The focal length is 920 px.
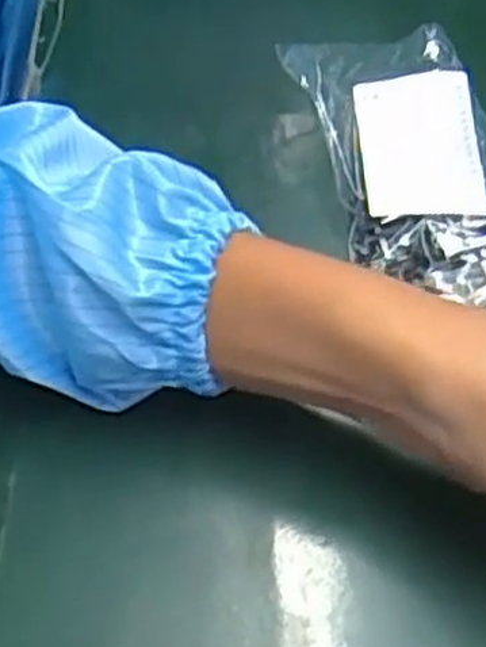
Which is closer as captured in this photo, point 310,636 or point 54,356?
point 310,636

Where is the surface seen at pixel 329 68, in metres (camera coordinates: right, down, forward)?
(0.038, -0.111, 0.398)

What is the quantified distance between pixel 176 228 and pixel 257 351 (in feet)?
0.15

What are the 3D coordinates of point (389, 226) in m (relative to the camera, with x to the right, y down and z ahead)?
(0.059, -0.039, 0.368)

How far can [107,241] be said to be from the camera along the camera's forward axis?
0.918 ft

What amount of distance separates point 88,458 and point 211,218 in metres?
0.10

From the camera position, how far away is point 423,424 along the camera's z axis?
0.853 ft

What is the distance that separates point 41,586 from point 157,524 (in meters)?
0.04

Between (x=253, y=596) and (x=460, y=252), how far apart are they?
0.16m

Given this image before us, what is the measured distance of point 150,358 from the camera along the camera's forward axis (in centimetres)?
29.3

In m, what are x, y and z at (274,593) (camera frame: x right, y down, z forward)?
(0.010, 0.087, 0.295)

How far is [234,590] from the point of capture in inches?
11.55

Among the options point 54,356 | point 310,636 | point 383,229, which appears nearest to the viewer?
point 310,636

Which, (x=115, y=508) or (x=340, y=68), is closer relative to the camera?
(x=115, y=508)

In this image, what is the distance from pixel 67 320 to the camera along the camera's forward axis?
28.9cm

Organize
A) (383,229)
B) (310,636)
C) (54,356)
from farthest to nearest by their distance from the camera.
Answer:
(383,229) → (54,356) → (310,636)

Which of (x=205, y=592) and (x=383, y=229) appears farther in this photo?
(x=383, y=229)

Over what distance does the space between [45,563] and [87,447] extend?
0.04 metres

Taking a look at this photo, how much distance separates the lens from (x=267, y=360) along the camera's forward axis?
0.28 meters

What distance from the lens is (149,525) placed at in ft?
1.02

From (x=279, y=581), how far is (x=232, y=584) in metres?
0.01

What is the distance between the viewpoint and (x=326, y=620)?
11.44 inches

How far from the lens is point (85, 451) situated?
326mm
